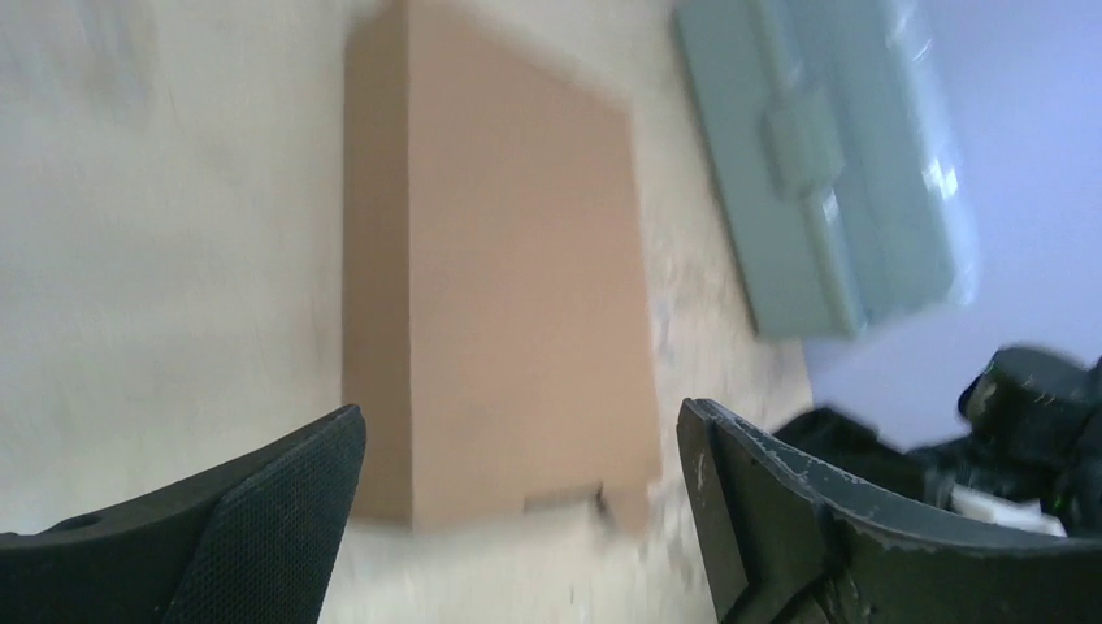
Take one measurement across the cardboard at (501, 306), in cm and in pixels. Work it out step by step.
Actual size ≈ 24.6 cm
Edges: (500, 513), (504, 45)
Size in the image = √((504 − 500)² + (513 − 45)²) = 468 px
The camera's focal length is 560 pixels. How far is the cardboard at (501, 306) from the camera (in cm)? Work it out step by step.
Depth = focal length × actual size ÷ size in the image = 560 × 24.6 ÷ 468 = 29.4 cm
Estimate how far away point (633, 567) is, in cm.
41.6
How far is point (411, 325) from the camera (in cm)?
24.0
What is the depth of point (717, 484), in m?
0.130
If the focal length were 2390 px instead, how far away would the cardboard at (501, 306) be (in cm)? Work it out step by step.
Depth = focal length × actual size ÷ size in the image = 2390 × 24.6 ÷ 468 = 125.6 cm
